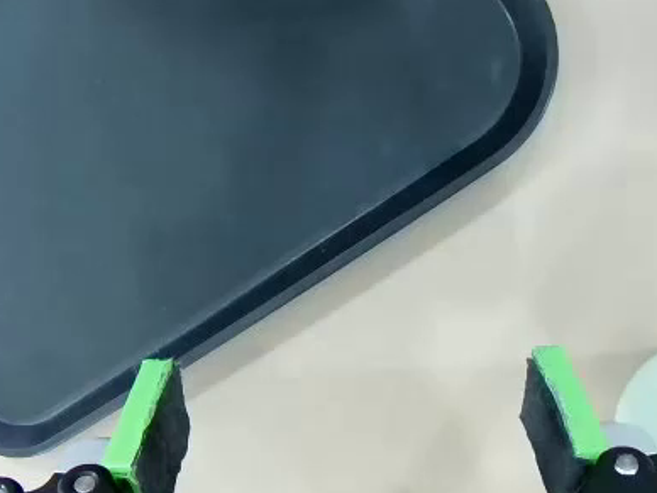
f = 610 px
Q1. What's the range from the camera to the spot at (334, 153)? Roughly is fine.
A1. Somewhere near 10 inches.

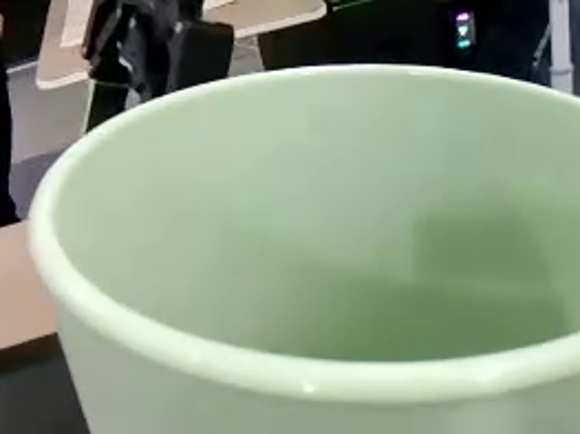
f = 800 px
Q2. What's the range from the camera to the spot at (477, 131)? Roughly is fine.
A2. Somewhere near 5 inches.

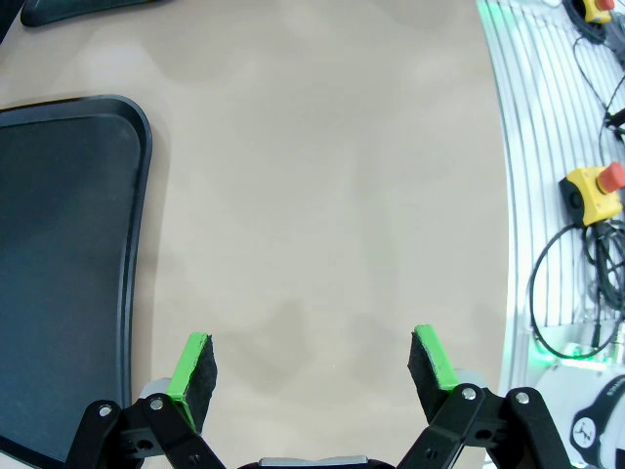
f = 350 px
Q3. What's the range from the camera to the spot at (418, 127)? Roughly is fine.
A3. Somewhere near 11 inches.

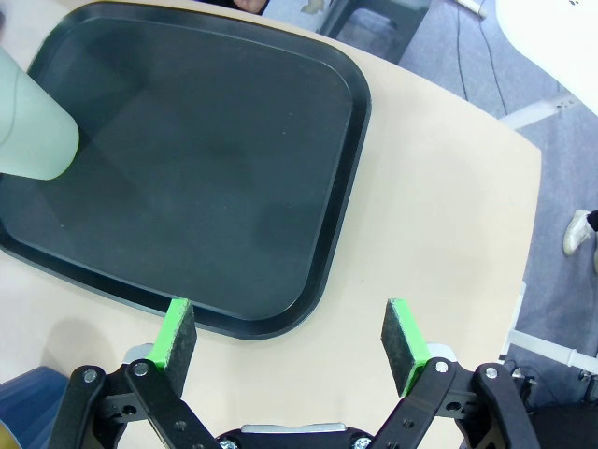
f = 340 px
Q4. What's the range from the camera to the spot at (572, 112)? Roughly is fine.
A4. Somewhere near 56 inches.

